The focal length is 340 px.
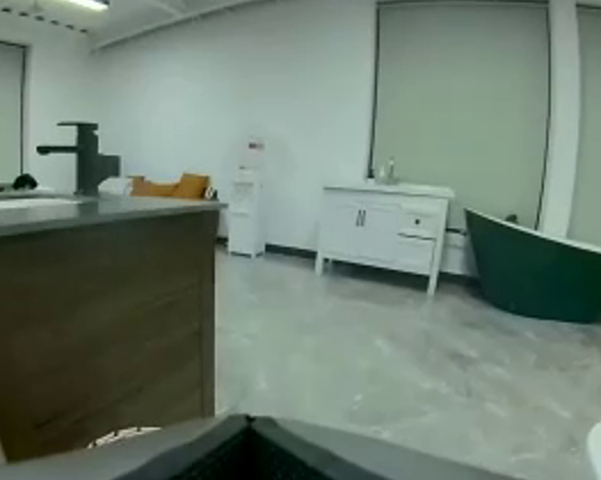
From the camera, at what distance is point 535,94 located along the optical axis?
8.729ft

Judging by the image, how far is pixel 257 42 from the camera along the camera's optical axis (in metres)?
3.476

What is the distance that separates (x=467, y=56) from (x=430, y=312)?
2275 millimetres

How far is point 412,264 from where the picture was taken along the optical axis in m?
2.705

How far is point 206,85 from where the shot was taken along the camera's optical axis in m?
3.781

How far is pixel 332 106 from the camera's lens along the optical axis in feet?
10.854

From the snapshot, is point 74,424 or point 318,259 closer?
point 74,424

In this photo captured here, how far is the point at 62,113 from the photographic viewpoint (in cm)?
414.9

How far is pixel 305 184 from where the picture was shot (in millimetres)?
3525

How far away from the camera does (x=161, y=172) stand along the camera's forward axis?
4.209 metres

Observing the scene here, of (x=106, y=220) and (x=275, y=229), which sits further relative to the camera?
(x=275, y=229)

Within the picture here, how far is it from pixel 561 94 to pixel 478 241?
1.484 metres

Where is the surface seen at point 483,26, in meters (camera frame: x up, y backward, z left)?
(1.905, -2.715, -1.677)

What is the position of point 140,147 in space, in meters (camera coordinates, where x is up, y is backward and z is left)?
(1.280, -4.297, 2.141)

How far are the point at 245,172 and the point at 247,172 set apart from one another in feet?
0.079

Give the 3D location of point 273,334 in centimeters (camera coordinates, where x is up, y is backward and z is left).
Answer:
(-50.6, -179.7, 14.1)

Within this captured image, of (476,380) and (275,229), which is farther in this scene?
(275,229)

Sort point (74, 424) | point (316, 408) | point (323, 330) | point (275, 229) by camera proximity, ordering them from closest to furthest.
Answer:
1. point (74, 424)
2. point (316, 408)
3. point (323, 330)
4. point (275, 229)

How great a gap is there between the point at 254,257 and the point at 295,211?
0.643m

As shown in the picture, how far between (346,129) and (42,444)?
334.5cm

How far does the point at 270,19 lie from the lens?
11.091ft

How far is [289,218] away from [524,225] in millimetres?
2254

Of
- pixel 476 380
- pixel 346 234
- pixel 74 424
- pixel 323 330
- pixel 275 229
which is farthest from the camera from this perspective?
pixel 275 229
